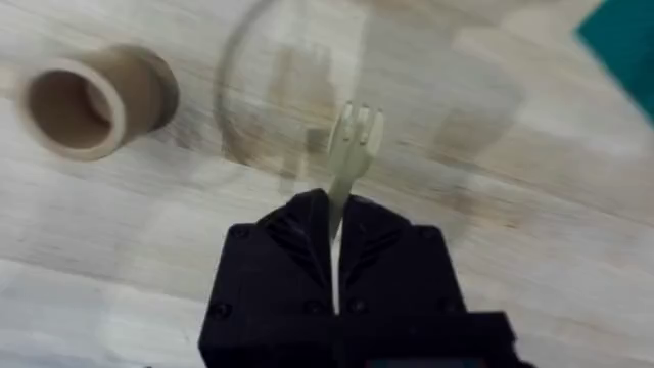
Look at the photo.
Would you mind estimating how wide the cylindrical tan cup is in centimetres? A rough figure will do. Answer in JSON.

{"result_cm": 6}

